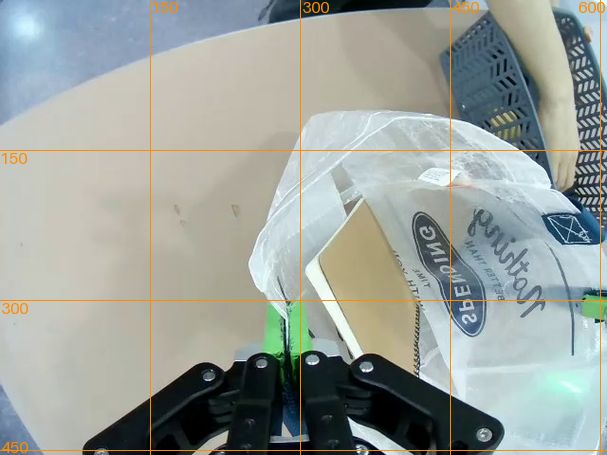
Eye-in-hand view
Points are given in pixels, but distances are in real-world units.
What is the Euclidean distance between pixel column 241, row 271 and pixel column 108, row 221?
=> 5.8 inches.
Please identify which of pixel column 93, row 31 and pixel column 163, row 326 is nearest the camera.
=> Pixel column 163, row 326.
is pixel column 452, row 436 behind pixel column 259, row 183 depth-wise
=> No.
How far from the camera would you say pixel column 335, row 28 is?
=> 14.0 inches.
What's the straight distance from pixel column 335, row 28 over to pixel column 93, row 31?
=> 51.4 inches.
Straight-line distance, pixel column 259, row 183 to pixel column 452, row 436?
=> 11.9 inches.
